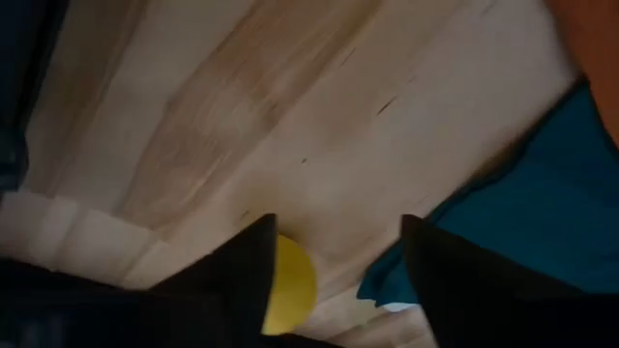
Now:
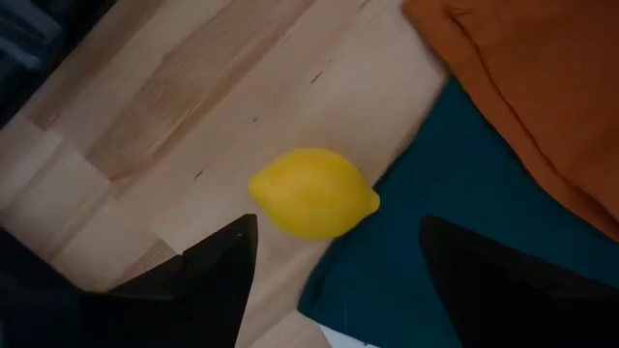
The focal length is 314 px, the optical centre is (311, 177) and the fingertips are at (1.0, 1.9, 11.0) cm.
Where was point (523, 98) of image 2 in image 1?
out of view
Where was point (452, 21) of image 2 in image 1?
out of view
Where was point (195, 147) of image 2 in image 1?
[237, 193]
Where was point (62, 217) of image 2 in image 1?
[112, 260]
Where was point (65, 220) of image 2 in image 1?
[118, 261]
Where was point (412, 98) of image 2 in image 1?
[518, 110]
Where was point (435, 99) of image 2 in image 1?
[555, 104]
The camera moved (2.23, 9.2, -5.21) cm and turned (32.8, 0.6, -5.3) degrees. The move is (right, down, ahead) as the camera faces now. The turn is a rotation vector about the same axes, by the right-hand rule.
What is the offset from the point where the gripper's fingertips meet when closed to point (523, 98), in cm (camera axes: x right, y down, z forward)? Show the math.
Match in image 1: out of view, so can't triangulate
Depth ≈ 16.2 cm
Right of the camera ≈ 11.1 cm
Down from the camera ≈ -4.1 cm
Offset = (right, down, depth) - fingertips = (11.1, -4.1, 16.2) - (1.0, 1.9, 11.0) = (10.1, -6.0, 5.2) cm
Between the fingers? no
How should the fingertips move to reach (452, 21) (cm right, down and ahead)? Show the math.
Match in image 1: out of view, so can't triangulate
Depth ≈ 15.4 cm
Right of the camera = (x - centre x) * depth / focal length = (452 - 311) * 15.4 / 314 = 6.9 cm
Down from the camera = (y - centre y) * depth / focal length = (21 - 177) * 15.4 / 314 = -7.7 cm
Offset = (right, down, depth) - fingertips = (6.9, -7.7, 15.4) - (1.0, 1.9, 11.0) = (5.9, -9.6, 4.4) cm
Between the fingers? no
